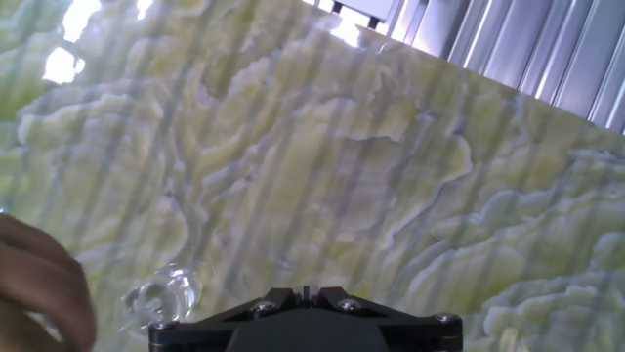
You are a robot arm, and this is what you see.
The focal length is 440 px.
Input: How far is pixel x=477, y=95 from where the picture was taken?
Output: 17.5 in
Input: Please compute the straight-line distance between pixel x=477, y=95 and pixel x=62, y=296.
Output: 15.5 in
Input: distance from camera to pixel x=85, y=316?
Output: 8.0 in
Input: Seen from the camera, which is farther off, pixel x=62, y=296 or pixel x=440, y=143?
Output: pixel x=440, y=143
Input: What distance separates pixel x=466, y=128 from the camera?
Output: 17.5 in
